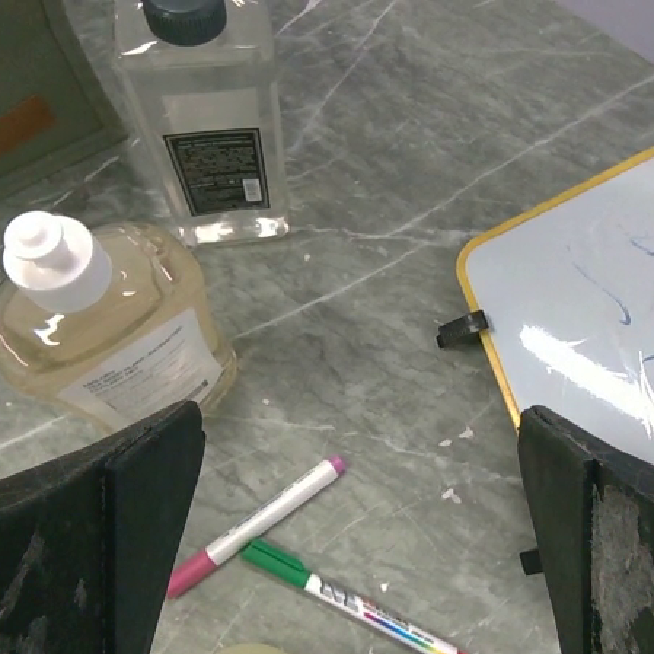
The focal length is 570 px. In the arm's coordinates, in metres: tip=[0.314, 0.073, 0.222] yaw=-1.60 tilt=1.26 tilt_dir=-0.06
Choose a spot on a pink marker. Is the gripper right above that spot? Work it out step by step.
Pink marker: at (194, 568)
Going straight down, the gripper lands at: (344, 501)
Gap right in the picture ≈ -0.084 m
Gap up in the picture ≈ -0.039 m
Picture right, in the arm's axes = (cos(yaw), sin(yaw)) = (cos(-1.60), sin(-1.60)) = (-0.029, -1.000)
Picture up, in the arm's axes = (-sin(yaw), cos(yaw)) = (1.000, -0.029)
Move = gap right × picture right + gap up × picture up = -0.084 × (-0.029, -1.000) + (-0.039) × (1.000, -0.029) = (-0.037, 0.085) m
Target = tip + move = (0.314, 0.073) + (-0.037, 0.085) = (0.277, 0.158) m
Distance to move = √((-0.037)² + 0.085²) = 0.093 m
Lined up (within 0.02 m)? 0.093 ≥ 0.02, so no
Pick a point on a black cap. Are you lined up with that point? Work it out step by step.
Black cap: at (185, 29)
Going straight down, the gripper lands at: (344, 501)
Gap right in the picture ≈ -0.080 m
Gap up in the picture ≈ 0.179 m
Picture right, in the arm's axes = (cos(yaw), sin(yaw)) = (cos(-1.60), sin(-1.60)) = (-0.029, -1.000)
Picture up, in the arm's axes = (-sin(yaw), cos(yaw)) = (1.000, -0.029)
Move = gap right × picture right + gap up × picture up = -0.080 × (-0.029, -1.000) + 0.179 × (1.000, -0.029) = (0.181, 0.075) m
Target = tip + move = (0.314, 0.073) + (0.181, 0.075) = (0.495, 0.148) m
Distance to move = √(0.181² + 0.075²) = 0.196 m
Lined up (within 0.02 m)? 0.196 ≥ 0.02, so no
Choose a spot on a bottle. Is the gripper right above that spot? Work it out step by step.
Bottle: at (198, 69)
Going straight down, the gripper lands at: (344, 501)
Gap right in the picture ≈ -0.077 m
Gap up in the picture ≈ 0.175 m
Picture right, in the arm's axes = (cos(yaw), sin(yaw)) = (cos(-1.60), sin(-1.60)) = (-0.029, -1.000)
Picture up, in the arm's axes = (-sin(yaw), cos(yaw)) = (1.000, -0.029)
Move = gap right × picture right + gap up × picture up = -0.077 × (-0.029, -1.000) + 0.175 × (1.000, -0.029) = (0.177, 0.072) m
Target = tip + move = (0.314, 0.073) + (0.177, 0.072) = (0.491, 0.145) m
Distance to move = √(0.177² + 0.072²) = 0.191 m
Lined up (within 0.02 m)? 0.191 ≥ 0.02, so no
